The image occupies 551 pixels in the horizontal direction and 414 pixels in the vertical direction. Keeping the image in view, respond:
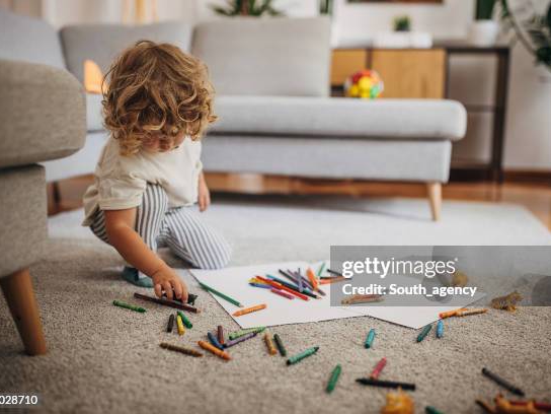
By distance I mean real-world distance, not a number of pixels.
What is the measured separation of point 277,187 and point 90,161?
116 cm

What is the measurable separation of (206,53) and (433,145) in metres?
1.33

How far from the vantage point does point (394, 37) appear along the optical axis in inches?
119

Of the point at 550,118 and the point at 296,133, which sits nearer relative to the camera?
the point at 296,133

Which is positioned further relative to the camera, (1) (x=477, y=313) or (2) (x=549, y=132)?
(2) (x=549, y=132)

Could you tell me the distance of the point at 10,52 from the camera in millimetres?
2267

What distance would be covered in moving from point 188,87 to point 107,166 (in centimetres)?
24

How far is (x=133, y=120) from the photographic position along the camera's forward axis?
0.98 meters

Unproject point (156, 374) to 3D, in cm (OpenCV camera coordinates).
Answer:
(-16, 23, 74)

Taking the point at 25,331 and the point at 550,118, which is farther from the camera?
the point at 550,118

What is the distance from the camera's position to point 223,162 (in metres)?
2.10

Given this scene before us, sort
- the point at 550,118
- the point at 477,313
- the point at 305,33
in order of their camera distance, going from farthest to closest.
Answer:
the point at 550,118
the point at 305,33
the point at 477,313

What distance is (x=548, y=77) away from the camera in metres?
3.14

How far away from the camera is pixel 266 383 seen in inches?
28.5

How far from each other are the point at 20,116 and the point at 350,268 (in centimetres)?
85

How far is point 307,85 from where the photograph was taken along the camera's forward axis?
2.61m

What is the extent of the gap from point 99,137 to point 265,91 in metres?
0.91

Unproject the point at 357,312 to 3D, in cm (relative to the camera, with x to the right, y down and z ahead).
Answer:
(15, 19, 99)

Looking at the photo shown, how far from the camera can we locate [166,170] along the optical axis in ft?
3.78

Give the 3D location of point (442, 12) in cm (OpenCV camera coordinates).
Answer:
(101, -117, 325)

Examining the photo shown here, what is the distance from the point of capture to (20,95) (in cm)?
66

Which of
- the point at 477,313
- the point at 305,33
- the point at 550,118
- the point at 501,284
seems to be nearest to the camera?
the point at 477,313

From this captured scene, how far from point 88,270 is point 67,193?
1.39 metres
